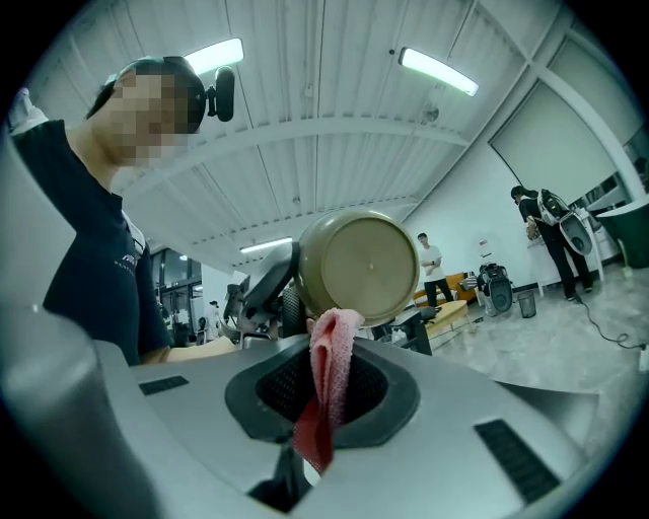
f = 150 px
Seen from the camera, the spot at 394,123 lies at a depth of 1.51 metres.
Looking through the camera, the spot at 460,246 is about 2.75 metres away.
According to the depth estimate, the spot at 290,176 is 2.15 metres from the camera.
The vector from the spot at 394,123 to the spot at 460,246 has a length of 2.87 metres.
